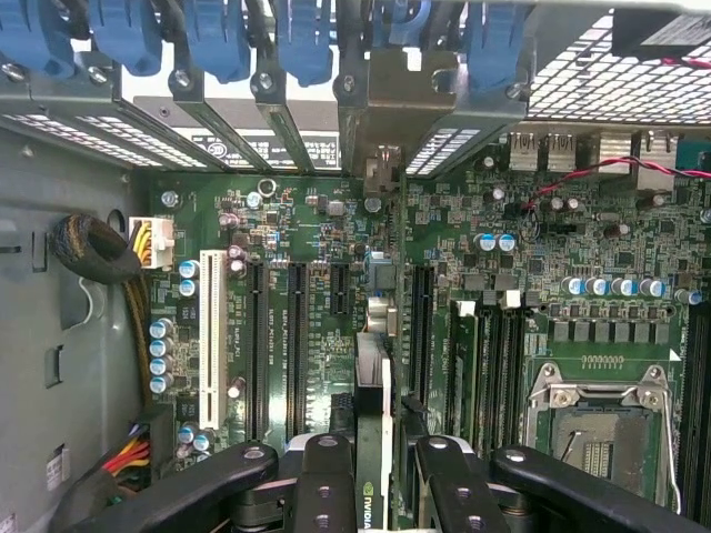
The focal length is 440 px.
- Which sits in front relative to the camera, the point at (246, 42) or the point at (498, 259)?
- the point at (246, 42)
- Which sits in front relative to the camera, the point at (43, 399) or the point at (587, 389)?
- the point at (43, 399)
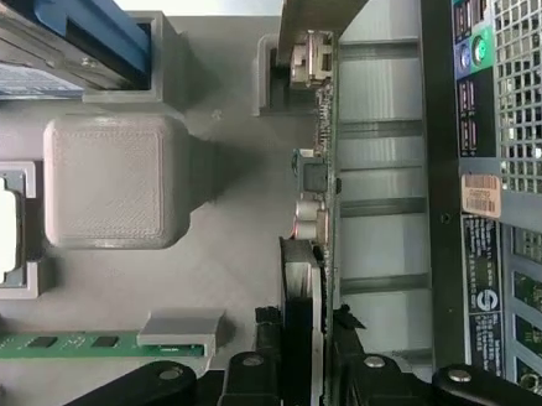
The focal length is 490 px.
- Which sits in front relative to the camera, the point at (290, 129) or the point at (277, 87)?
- the point at (277, 87)
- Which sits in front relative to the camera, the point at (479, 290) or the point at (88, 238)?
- the point at (88, 238)
